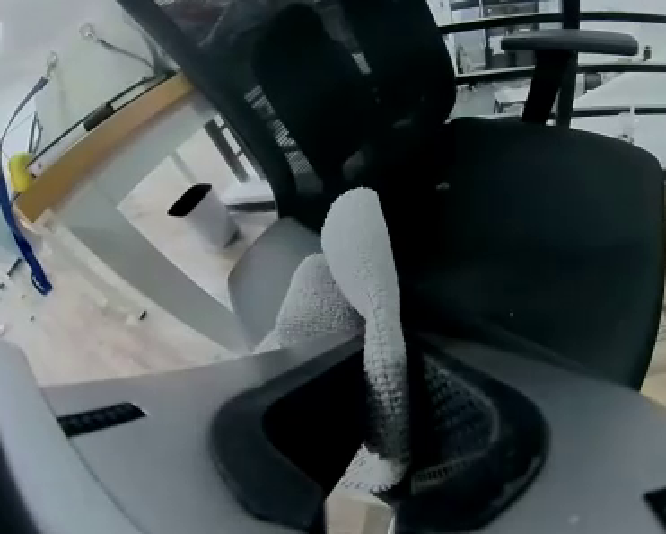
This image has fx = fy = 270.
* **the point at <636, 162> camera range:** 25.4 centimeters
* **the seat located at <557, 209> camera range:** 30.1 centimeters
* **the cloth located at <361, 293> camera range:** 10.6 centimeters
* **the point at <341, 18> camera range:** 29.2 centimeters
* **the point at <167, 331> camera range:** 121.1 centimeters
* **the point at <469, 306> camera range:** 29.5 centimeters
